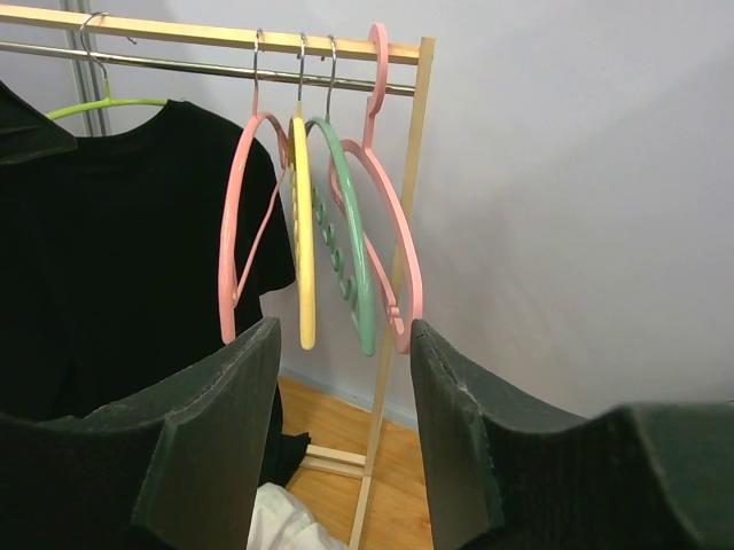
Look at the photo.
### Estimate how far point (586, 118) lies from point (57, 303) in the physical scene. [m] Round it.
That's roughly 0.62 meters.

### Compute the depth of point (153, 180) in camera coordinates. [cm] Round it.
52 centimeters, roughly.

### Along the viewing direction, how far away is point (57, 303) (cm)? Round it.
About 46 centimeters.

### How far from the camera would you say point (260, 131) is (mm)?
712 millimeters or so.

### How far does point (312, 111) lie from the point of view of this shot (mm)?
It's roughly 667 millimeters from the lens.

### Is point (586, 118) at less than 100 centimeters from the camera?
yes

